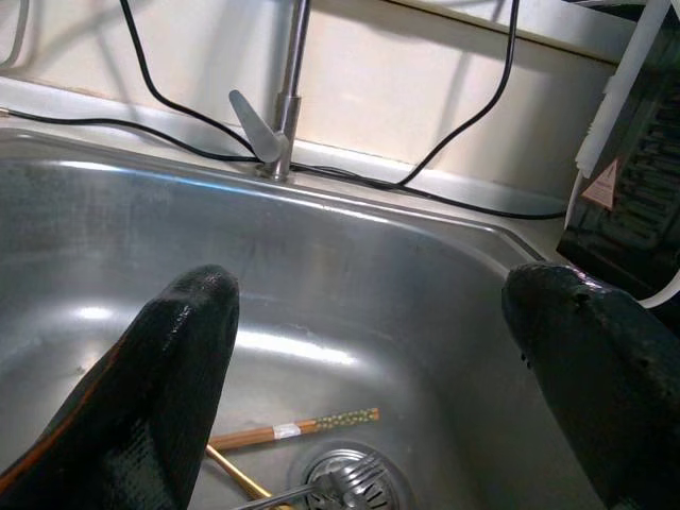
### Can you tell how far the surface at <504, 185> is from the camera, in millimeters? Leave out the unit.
559

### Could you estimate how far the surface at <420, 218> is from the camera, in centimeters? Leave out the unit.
46.2

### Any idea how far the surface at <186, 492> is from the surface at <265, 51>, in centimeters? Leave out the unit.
48.9

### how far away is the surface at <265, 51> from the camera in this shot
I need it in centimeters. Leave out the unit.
48.0

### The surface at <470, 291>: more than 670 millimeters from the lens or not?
Nope

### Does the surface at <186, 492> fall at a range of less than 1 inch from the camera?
Nope

